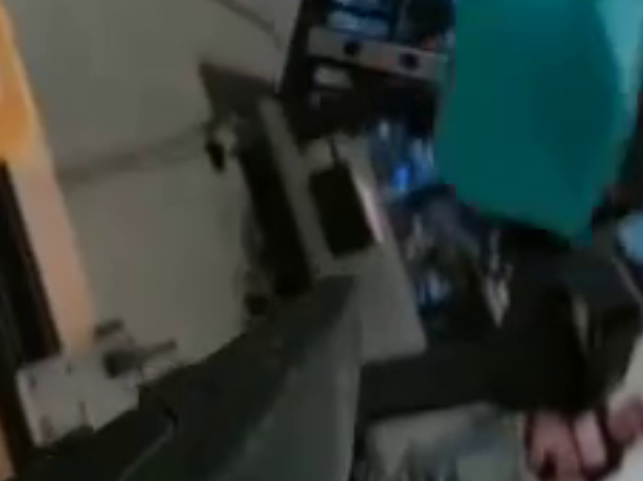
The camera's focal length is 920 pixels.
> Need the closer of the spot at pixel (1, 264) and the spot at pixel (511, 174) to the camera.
The spot at pixel (511, 174).
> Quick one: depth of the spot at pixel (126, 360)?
31.6 inches.
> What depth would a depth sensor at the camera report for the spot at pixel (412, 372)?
26.2 inches.
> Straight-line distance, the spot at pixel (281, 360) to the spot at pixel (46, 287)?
28.1 inches.
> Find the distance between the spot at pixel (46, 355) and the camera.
28.3 inches.
